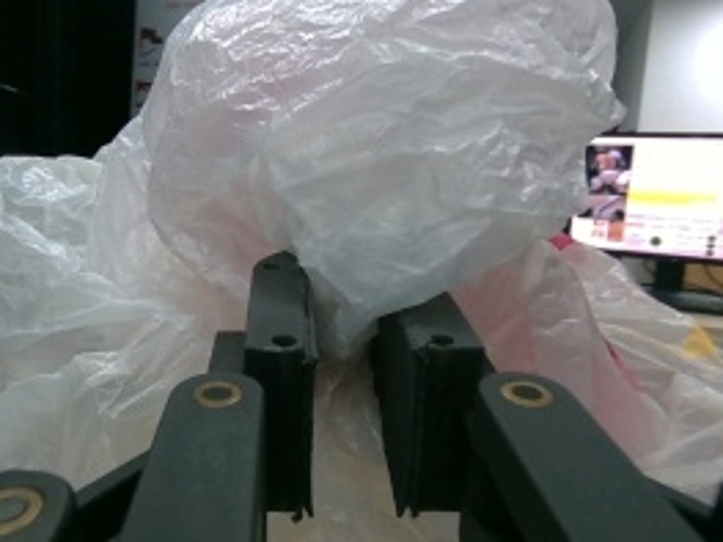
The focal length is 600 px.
Question: Where in the image can you see any bag?
Answer: (394, 111)

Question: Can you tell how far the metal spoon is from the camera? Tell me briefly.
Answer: I can't see the metal spoon here.

